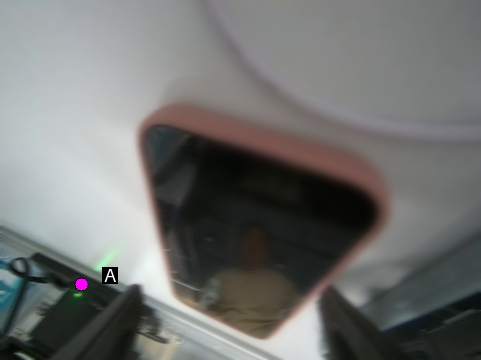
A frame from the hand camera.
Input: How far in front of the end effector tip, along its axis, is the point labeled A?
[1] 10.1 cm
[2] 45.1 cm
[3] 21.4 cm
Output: [1] 10.1 cm
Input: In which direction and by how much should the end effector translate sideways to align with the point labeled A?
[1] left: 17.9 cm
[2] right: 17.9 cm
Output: [1] left: 17.9 cm
